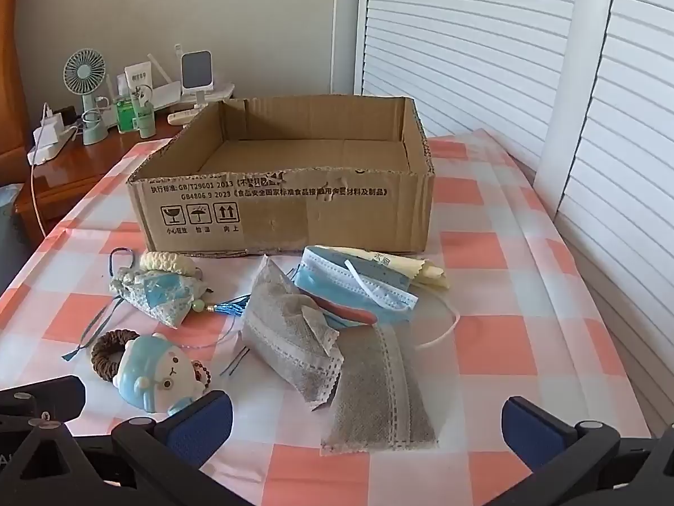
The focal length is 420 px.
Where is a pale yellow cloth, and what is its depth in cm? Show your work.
Location: (418, 271)
Edge pixels: (327, 246), (445, 277)
Size in pixels = √((445 - 327)² + (277 - 246)²) = 122 px
Real size ≈ 8.7 cm
Distance from the camera = focal length × real size / size in pixels = 420 × 8.7 / 122 = 30.0 cm
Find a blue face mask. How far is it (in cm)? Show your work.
Location: (340, 278)
Edge pixels: (301, 261), (413, 307)
Size in pixels = √((413 - 301)² + (307 - 261)²) = 121 px
Real size ≈ 8.3 cm
Distance from the camera = focal length × real size / size in pixels = 420 × 8.3 / 121 = 28.8 cm
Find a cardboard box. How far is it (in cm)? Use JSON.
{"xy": [280, 174], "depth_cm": 30.2}
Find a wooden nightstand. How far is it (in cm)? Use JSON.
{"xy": [65, 179], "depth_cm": 60.2}
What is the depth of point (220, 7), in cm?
80.7
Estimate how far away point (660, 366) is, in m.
0.364
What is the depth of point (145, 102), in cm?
67.3
